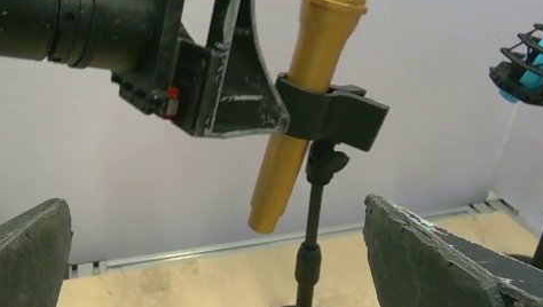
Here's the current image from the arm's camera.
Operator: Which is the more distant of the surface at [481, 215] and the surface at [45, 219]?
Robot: surface at [481, 215]
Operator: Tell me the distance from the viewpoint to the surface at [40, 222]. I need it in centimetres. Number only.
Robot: 12.6
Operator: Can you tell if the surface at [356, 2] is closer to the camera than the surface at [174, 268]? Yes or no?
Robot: yes
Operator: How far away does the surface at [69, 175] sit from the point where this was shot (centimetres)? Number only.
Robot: 64.5
